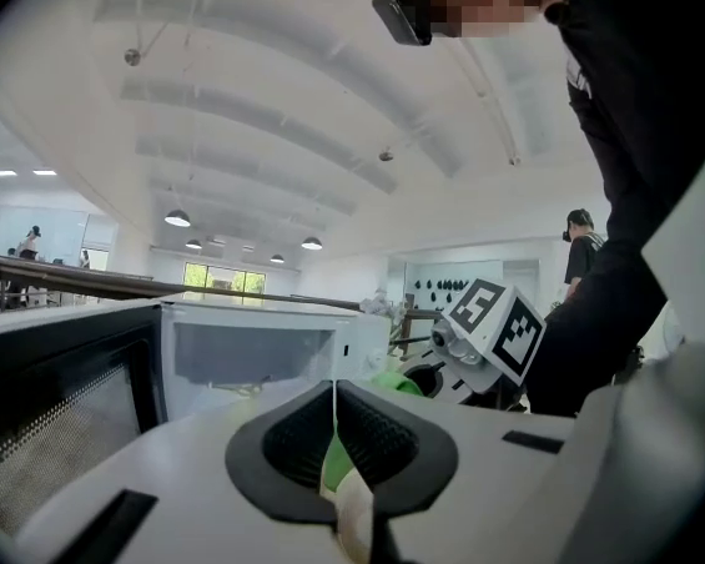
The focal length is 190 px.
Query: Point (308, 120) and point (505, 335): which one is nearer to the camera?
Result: Point (505, 335).
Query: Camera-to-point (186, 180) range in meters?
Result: 3.02 m.
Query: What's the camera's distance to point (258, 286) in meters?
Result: 6.13 m.
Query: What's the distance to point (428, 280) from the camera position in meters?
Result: 5.51 m.
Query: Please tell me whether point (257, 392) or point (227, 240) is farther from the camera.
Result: Point (227, 240).
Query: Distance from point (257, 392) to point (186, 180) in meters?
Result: 5.03 m.
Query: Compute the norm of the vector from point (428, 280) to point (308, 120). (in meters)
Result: 4.92 m.
